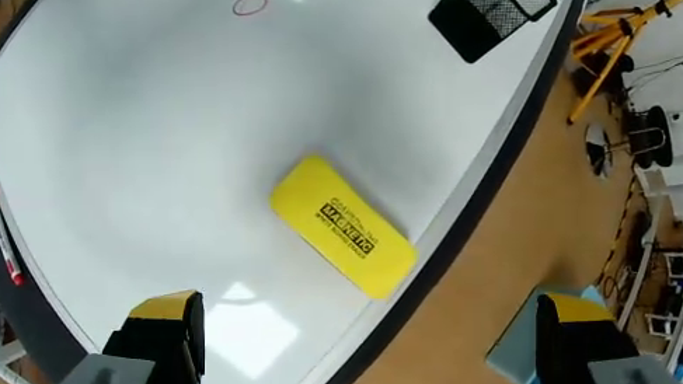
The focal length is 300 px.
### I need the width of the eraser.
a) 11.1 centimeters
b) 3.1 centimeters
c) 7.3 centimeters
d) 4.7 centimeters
d

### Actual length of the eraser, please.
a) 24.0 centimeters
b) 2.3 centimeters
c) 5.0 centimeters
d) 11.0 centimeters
d

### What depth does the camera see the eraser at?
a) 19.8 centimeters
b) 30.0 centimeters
a

